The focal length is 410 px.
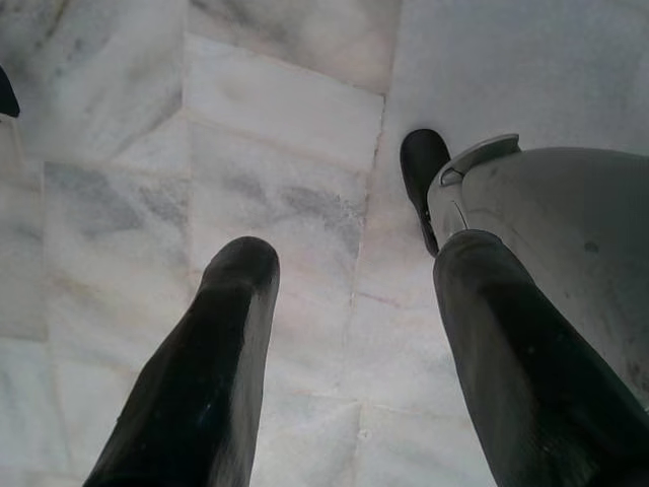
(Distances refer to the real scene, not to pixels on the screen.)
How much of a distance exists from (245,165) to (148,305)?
0.29m

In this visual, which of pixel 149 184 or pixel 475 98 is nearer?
pixel 475 98

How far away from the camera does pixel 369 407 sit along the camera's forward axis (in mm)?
662

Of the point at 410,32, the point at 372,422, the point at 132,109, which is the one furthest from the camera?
the point at 372,422

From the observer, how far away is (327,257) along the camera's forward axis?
2.006 ft

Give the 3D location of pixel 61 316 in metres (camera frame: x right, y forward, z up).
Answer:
(-0.453, 0.681, -0.122)

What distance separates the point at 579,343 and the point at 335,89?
53.7 cm

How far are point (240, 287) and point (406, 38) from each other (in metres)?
0.54

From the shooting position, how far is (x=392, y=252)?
0.60 meters

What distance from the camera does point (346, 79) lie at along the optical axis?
0.55 meters

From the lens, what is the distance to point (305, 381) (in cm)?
66.4

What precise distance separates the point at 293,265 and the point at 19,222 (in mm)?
452

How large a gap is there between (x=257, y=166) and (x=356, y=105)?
0.17m

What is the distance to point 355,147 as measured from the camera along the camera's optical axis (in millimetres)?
567

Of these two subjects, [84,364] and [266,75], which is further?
[84,364]

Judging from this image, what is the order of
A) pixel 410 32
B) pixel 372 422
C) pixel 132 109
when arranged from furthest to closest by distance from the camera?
pixel 372 422 > pixel 132 109 > pixel 410 32

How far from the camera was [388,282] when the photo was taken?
23.99 inches

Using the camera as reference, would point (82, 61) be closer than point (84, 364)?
Yes

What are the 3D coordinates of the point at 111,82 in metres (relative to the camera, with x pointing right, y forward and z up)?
(-0.314, 0.580, 0.233)

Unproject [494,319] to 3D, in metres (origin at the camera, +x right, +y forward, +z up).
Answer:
(0.029, 0.070, -0.013)

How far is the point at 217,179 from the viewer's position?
598 millimetres

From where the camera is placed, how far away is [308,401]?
672 mm

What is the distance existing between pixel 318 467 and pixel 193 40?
0.70m
